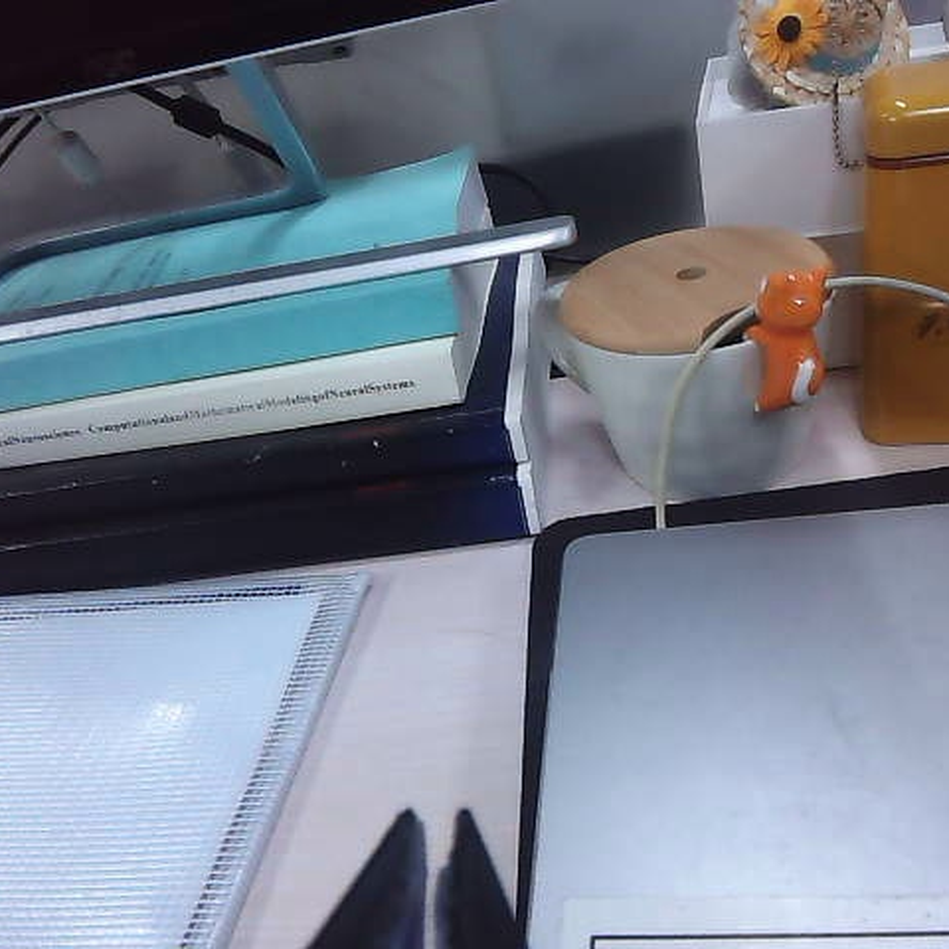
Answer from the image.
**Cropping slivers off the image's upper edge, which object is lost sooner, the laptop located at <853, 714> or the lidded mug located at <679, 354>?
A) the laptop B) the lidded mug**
B) the lidded mug

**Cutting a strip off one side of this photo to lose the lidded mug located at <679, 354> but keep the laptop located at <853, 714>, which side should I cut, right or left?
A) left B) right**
A) left

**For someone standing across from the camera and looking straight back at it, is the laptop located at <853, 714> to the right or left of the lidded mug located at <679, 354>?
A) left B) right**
A) left

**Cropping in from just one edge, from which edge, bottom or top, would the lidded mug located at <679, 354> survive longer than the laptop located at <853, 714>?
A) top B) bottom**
B) bottom

